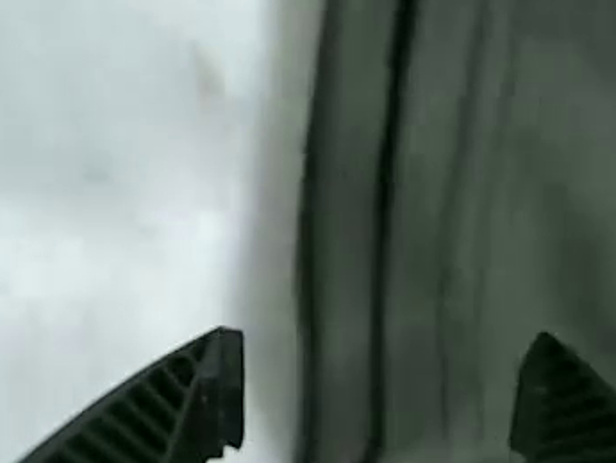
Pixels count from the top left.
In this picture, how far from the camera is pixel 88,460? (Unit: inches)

3.8 in

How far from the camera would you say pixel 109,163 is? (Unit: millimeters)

139 mm

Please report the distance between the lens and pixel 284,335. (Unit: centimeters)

15.0 cm

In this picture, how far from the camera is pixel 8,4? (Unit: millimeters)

130 mm

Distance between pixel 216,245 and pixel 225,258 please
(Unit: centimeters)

0.3 cm

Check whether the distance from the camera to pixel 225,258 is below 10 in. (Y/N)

Y

